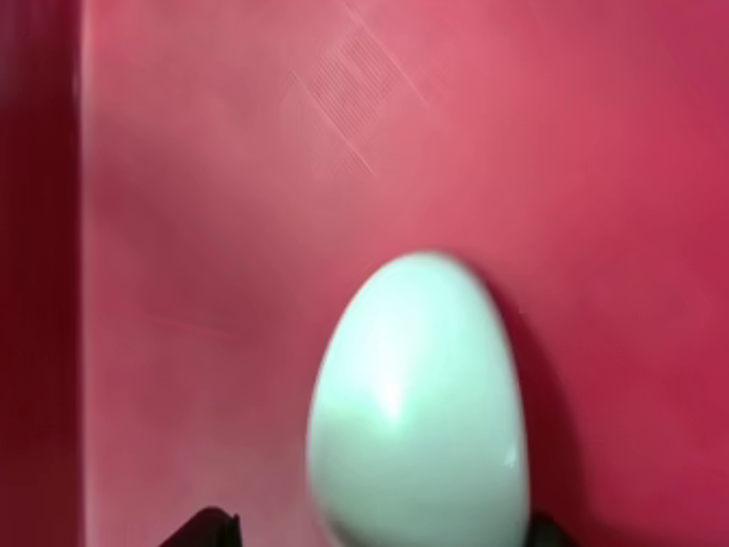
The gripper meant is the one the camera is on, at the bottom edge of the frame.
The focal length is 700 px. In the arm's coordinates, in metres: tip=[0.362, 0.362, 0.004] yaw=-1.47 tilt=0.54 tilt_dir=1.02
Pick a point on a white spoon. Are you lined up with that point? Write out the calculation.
White spoon: at (416, 418)
Where the gripper would land: (372, 543)
Offset right in the picture: about 0.007 m
Offset up in the picture: about 0.019 m
Picture right, in the arm's axes = (cos(yaw), sin(yaw)) = (cos(-1.47), sin(-1.47)) = (0.101, -0.995)
Picture up, in the arm's axes = (-sin(yaw), cos(yaw)) = (0.995, 0.101)
Move = offset right * picture right + offset up * picture up = 0.007 * (0.101, -0.995) + 0.019 * (0.995, 0.101) = (0.020, -0.005) m
Goal = tip + move = (0.362, 0.362) + (0.020, -0.005) = (0.382, 0.357) m
Distance to move = sqrt(0.020^2 + (-0.005)^2) = 0.021 m
Lined up (within 0.02 m)? 0.021 >= 0.02, so no
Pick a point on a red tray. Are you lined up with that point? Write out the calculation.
Red tray: at (290, 89)
Where the gripper would land: (372, 543)
Offset right in the picture: about -0.021 m
Offset up in the picture: about 0.063 m
Picture right, in the arm's axes = (cos(yaw), sin(yaw)) = (cos(-1.47), sin(-1.47)) = (0.101, -0.995)
Picture up, in the arm's axes = (-sin(yaw), cos(yaw)) = (0.995, 0.101)
Move = offset right * picture right + offset up * picture up = -0.021 * (0.101, -0.995) + 0.063 * (0.995, 0.101) = (0.061, 0.027) m
Goal = tip + move = (0.362, 0.362) + (0.061, 0.027) = (0.423, 0.389) m
Distance to move = sqrt(0.061^2 + 0.027^2) = 0.067 m
Lined up (within 0.02 m)? 0.067 >= 0.02, so no
